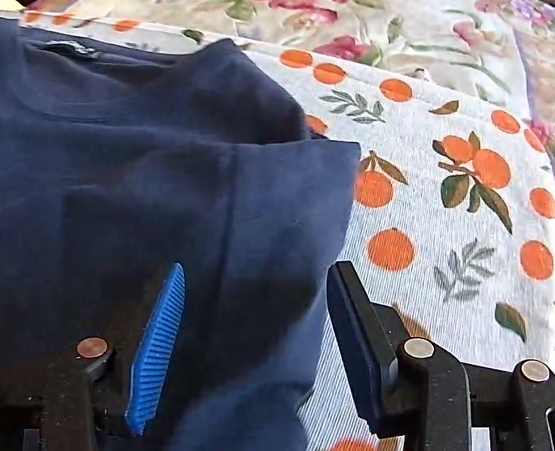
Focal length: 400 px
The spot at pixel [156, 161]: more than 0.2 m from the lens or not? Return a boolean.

False

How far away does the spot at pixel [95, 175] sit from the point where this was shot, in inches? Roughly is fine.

Somewhere near 7 in.

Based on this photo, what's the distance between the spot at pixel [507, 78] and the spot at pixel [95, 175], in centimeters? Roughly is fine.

I get 75 cm.

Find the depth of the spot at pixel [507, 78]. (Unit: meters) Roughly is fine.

Close to 0.64 m.

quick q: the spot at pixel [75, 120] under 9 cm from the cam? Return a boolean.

False

